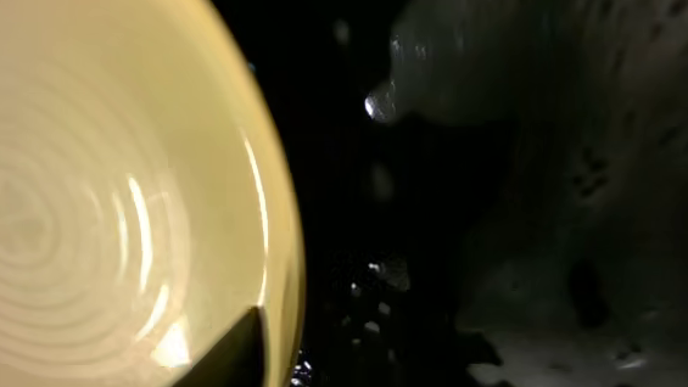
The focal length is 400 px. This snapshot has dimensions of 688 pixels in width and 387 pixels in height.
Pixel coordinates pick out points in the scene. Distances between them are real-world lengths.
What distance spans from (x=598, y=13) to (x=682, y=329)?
0.205 feet

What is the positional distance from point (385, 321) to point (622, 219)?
5.6 centimetres

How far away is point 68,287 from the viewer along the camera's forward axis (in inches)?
4.62

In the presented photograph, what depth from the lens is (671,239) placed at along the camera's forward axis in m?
0.07

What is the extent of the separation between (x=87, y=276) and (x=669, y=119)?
5.74 inches

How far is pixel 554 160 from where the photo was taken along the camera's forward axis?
0.07 m

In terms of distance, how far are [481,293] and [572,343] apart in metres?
0.02

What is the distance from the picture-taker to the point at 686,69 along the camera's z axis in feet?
0.21

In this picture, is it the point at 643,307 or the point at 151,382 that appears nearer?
the point at 643,307

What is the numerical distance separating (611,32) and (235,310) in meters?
0.11

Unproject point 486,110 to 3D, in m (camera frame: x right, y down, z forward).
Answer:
(0.027, -0.016, 0.076)

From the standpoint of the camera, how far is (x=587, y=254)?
0.08 meters

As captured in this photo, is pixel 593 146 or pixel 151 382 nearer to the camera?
pixel 593 146

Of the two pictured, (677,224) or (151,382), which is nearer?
(677,224)

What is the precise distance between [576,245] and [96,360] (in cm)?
13.9

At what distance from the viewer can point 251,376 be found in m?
0.08

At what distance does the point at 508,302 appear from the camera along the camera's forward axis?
0.292ft

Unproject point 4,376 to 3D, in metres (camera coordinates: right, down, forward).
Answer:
(-0.116, 0.062, 0.127)

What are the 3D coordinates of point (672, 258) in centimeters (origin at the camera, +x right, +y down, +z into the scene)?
(6.1, 1.2, 7.6)

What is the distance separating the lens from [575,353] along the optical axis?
0.09 m

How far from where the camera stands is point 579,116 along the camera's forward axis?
0.07 meters
